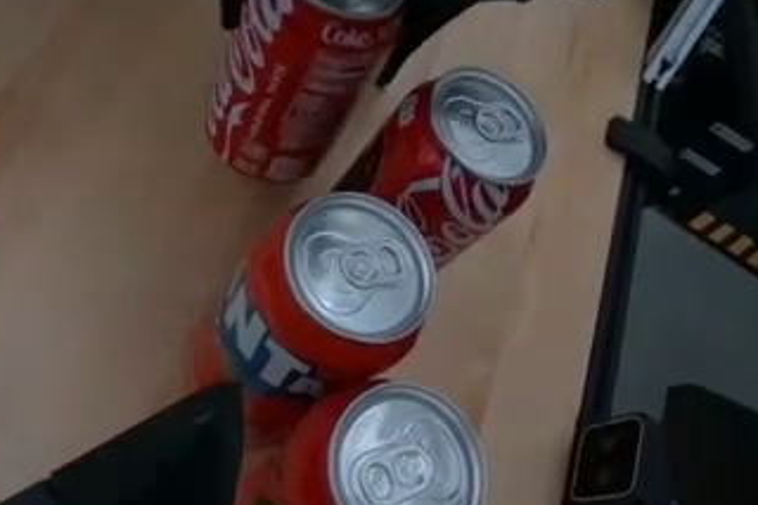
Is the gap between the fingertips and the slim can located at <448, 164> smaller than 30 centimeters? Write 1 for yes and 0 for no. 1
